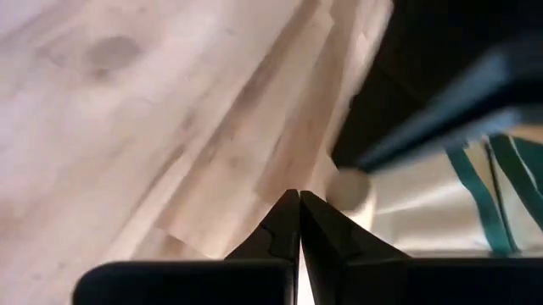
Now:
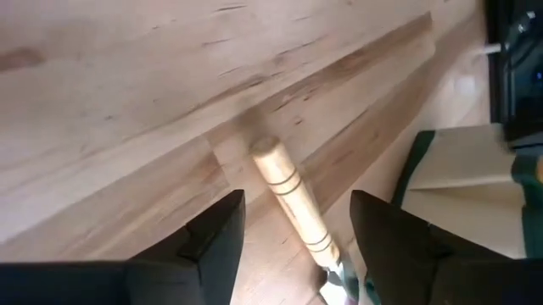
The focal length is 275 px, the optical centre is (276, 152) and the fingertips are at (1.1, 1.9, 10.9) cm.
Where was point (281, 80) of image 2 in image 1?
[199, 139]
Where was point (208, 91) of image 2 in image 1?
[138, 189]
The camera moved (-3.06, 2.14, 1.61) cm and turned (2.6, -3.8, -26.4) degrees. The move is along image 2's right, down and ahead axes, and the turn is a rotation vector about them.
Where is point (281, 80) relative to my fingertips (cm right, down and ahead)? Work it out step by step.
Match in image 1: (199, 139)
Lens distortion: small
Corrected for the turn = (199, 139) rotated by (-2.6, 3.8, 26.4) degrees = (229, 123)
Shift in x = 229 − 281 = -52 px
Pixels from centre = 229 − 276 = -47 px
Depth = (focal length × move right − pixels from centre × move ahead) / shift = (275 × (-3.06) − (-47) × 1.61) / (-52) = (-841.5 − (-75.67)) / (-52) = -765.83 / (-52) = 14.7 cm
Right of the camera = (x − centre x) × depth / focal length = (281 − 276) × 14.7 / 275 = 0.3 cm
Down from the camera = (y − centre y) × depth / focal length = (80 − 152) × 14.7 / 275 = -3.8 cm
From the fingertips = (right, down, depth) − fingertips = (0.3, -3.8, 14.7) − (1.1, 1.9, 10.9) = (-0.8, -5.7, 3.8) cm
Would closing now pinch that exact spot? no
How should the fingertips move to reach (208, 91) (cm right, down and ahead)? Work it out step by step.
Match in image 1: (138, 189)
Lens distortion: small
Corrected for the turn = (138, 189) rotated by (-2.6, 3.8, 26.4) degrees = (155, 141)
Shift in x = 155 − 208 = -53 px
Pixels from centre = 155 − 276 = -121 px
Depth = (focal length × move right − pixels from centre × move ahead) / shift = (275 × (-3.06) − (-121) × 1.61) / (-53) = (-841.5 − (-194.81)) / (-53) = -646.69 / (-53) = 12.2 cm
Right of the camera = (x − centre x) × depth / focal length = (208 − 276) × 12.2 / 275 = -3.0 cm
Down from the camera = (y − centre y) × depth / focal length = (91 − 152) × 12.2 / 275 = -2.7 cm
From the fingertips = (right, down, depth) − fingertips = (-3.0, -2.7, 12.2) − (1.1, 1.9, 10.9) = (-4.1, -4.6, 1.3) cm
Would closing now pinch that exact spot? no
